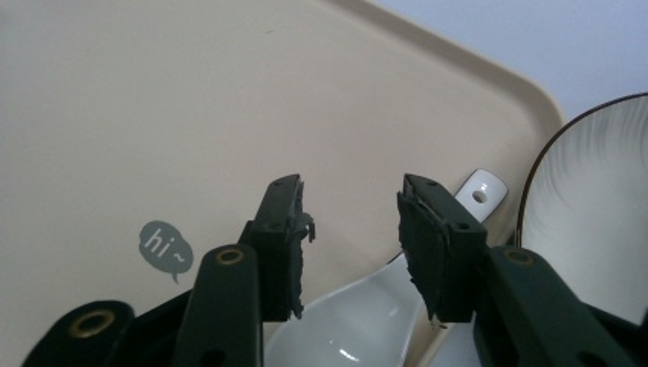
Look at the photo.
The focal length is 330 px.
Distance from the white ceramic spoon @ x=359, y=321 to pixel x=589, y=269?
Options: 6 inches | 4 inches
4 inches
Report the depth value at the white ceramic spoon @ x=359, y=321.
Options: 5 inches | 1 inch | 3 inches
5 inches
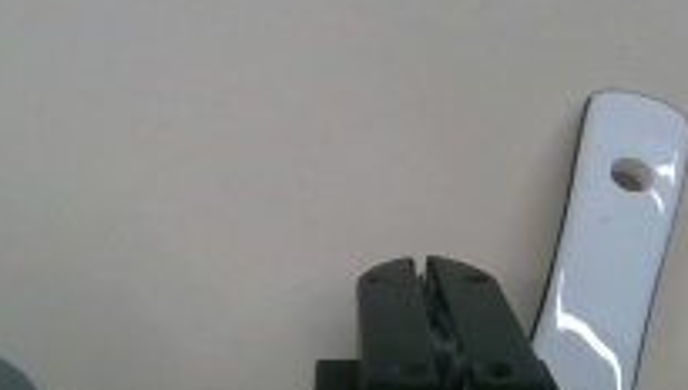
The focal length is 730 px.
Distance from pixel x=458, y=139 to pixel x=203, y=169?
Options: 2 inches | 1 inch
2 inches
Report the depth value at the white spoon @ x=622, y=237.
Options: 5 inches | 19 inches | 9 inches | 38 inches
5 inches
